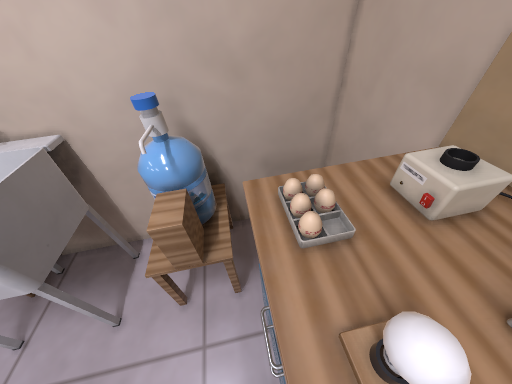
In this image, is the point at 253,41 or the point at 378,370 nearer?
the point at 378,370

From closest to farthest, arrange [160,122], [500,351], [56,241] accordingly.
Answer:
[500,351], [160,122], [56,241]

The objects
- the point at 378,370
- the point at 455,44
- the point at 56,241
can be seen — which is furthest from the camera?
the point at 56,241

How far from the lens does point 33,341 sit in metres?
1.038

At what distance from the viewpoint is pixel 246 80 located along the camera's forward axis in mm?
898

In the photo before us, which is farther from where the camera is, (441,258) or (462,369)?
(441,258)

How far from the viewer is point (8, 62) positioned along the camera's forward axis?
71.0cm

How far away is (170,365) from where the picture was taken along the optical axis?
3.037ft

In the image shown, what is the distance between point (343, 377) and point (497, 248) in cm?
35.1

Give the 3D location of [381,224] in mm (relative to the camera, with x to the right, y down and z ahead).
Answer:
(250, 65, 386)

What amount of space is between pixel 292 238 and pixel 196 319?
3.270ft

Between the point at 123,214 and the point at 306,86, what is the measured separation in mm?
1354

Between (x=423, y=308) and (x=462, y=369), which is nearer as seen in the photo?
(x=462, y=369)

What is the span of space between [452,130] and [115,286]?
176.2 cm

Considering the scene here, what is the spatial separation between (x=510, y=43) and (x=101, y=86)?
1.246 meters

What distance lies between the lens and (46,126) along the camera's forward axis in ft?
2.844

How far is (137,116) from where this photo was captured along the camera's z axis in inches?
35.84

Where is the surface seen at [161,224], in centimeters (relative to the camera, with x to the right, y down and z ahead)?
(-32.3, 11.1, 66.1)

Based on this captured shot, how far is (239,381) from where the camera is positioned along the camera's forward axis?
0.869 metres

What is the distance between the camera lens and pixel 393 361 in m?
0.172

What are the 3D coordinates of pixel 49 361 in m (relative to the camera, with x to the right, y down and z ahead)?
(-1.035, 0.849, 0.970)

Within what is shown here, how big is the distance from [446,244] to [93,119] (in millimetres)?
1281

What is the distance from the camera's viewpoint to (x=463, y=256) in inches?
12.89
